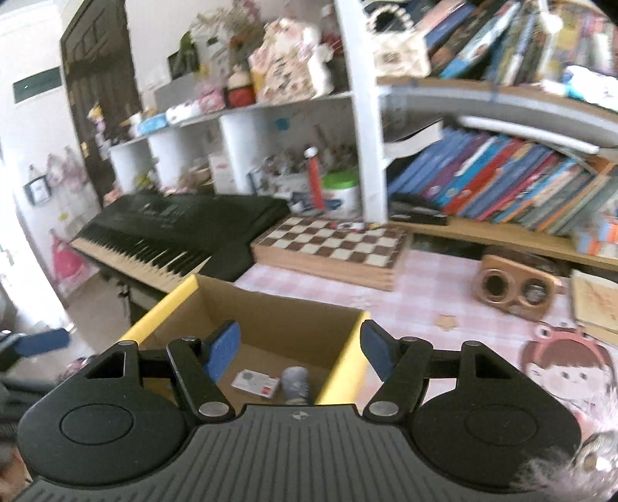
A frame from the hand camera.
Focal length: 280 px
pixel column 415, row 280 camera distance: 47 cm
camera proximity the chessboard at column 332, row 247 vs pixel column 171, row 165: The chessboard at column 332, row 247
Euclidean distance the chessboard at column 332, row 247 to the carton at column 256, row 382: 28 cm
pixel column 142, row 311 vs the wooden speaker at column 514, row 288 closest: The wooden speaker at column 514, row 288
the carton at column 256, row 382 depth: 33 cm
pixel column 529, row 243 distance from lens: 44 cm
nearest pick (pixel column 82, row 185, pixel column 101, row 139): Pixel column 101, row 139
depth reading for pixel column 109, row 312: 177 cm
